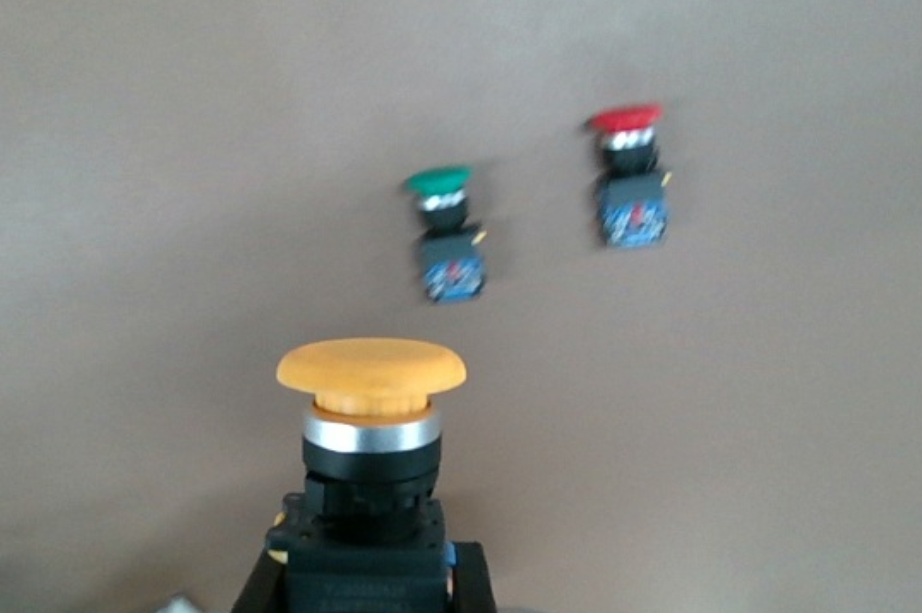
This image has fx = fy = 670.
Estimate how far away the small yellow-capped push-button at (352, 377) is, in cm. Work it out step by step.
Actual span ~ 4.0 cm
Endpoints: (278, 377), (465, 377)
Span in the image = 465 - 278 = 187 px
Distance = focal length * actual span / span in the image = 670 * 4.0 / 187 = 14.3 cm
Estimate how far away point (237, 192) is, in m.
0.424
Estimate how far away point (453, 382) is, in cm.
14.4
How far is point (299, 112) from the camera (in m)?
0.405
